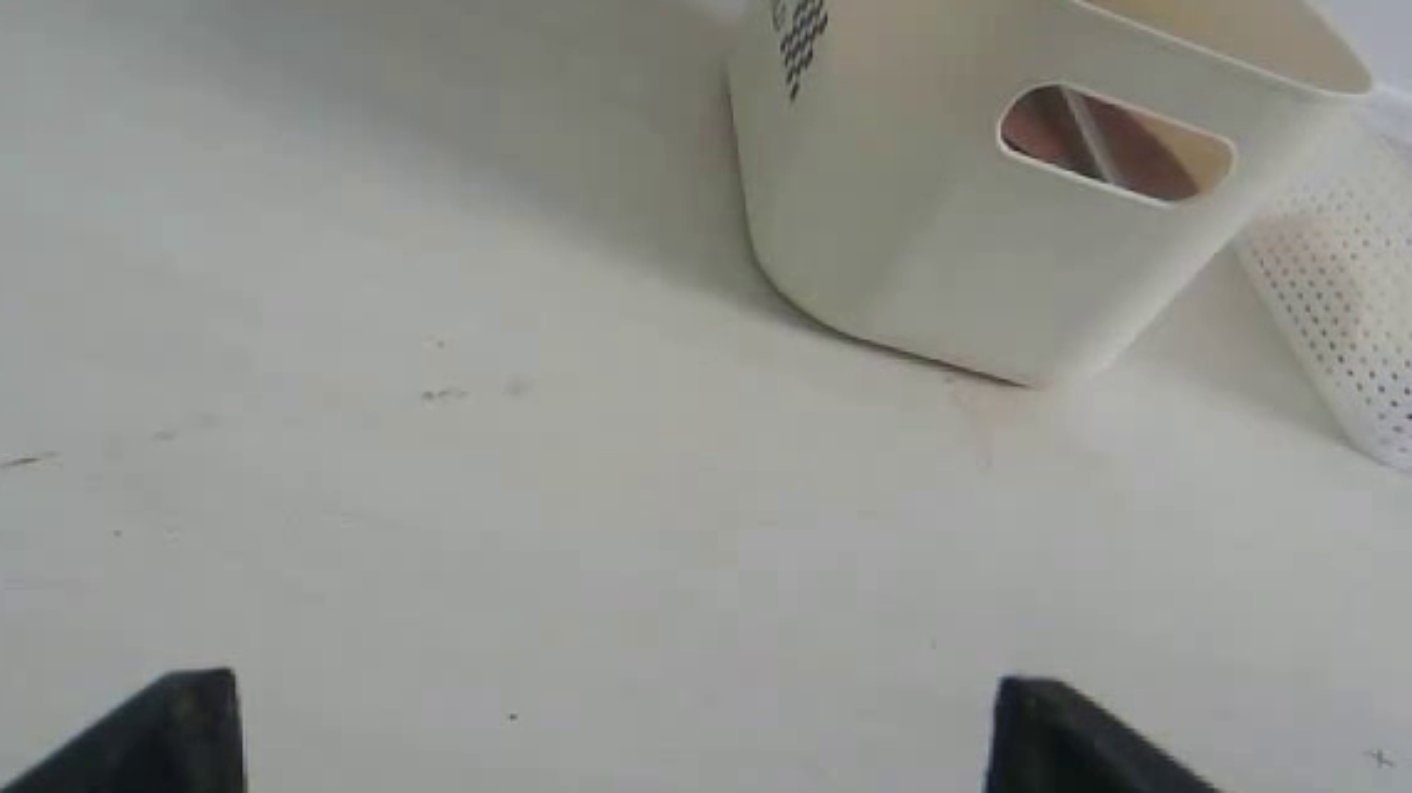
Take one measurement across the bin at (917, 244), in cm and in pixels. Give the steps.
Real span ~ 21.2 cm
Edge pixels: (736, 142), (1329, 142)
Apparent span = 1329 - 736 = 593 px
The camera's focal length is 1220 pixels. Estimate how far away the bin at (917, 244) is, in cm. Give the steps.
Distance from the camera = focal length * real span / apparent span = 1220 * 21.2 / 593 = 43.6 cm
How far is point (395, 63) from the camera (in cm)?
49.0
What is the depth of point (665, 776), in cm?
29.5
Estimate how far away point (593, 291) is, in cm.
42.6
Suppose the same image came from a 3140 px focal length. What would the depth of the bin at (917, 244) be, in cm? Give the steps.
Distance from the camera = focal length * real span / apparent span = 3140 * 21.2 / 593 = 112.3 cm
